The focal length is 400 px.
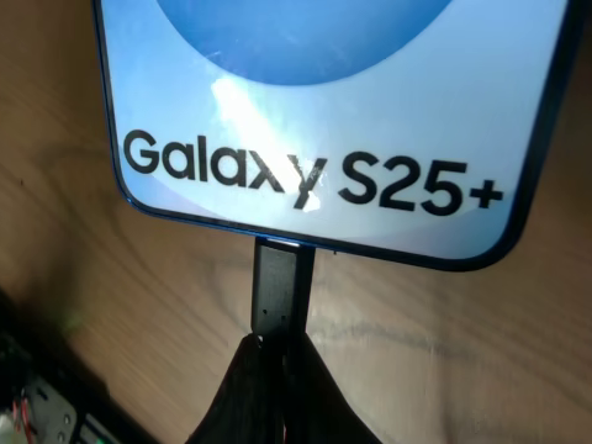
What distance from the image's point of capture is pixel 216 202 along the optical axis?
77 mm

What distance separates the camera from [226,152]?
72 millimetres

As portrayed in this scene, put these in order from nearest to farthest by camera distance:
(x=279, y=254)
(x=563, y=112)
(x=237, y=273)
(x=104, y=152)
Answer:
(x=279, y=254)
(x=563, y=112)
(x=237, y=273)
(x=104, y=152)

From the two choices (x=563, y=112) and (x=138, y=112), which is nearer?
(x=138, y=112)

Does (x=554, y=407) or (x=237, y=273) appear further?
(x=237, y=273)

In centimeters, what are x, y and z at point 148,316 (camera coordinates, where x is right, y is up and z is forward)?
(-12.0, -7.7, 31.7)

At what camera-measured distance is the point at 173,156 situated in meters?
0.076

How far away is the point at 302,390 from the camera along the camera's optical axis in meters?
0.069

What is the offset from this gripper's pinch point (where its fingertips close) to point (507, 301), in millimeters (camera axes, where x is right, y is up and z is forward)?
(120, -8, 127)

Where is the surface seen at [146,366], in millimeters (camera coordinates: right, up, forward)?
(-125, -121, 323)

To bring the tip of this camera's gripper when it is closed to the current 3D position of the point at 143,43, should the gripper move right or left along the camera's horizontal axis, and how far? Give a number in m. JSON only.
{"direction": "left", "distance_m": 0.019}

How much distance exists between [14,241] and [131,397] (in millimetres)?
197

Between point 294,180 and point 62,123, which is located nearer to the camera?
point 294,180

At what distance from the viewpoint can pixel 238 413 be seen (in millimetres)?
62

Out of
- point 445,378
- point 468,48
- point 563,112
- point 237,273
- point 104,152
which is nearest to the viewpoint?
point 468,48

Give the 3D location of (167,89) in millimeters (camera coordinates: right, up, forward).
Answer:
(-23, 24, 71)

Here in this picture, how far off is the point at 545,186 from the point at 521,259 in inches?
1.54

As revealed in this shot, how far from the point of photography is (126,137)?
7.7 centimetres

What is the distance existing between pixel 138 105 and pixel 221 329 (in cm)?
24.3

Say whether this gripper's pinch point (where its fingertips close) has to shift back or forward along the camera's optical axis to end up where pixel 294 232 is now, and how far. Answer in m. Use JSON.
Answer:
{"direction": "back", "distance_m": 0.020}

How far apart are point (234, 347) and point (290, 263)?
8.92 inches

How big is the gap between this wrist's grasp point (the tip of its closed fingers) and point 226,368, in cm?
21.8

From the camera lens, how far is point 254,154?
0.071m

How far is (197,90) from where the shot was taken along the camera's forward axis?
69mm

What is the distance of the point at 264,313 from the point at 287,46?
2.15 inches

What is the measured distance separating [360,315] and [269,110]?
0.206 metres

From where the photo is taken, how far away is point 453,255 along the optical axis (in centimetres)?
6.7
